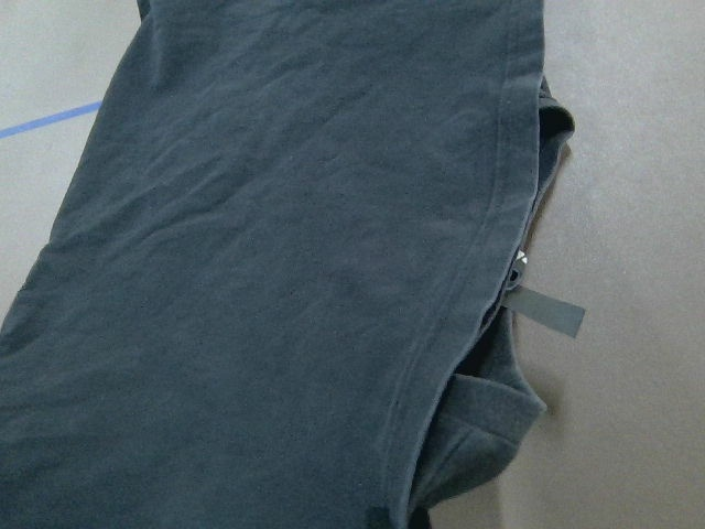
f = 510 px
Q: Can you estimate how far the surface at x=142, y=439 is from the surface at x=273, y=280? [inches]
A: Around 4.2 in.
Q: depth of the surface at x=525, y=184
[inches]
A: Around 10.3 in.
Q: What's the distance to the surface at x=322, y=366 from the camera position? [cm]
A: Around 25.2 cm.
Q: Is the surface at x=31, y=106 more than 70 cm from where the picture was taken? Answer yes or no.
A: No.
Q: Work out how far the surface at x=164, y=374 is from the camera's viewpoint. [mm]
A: Around 283 mm.
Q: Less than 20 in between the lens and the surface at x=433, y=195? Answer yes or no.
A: Yes.
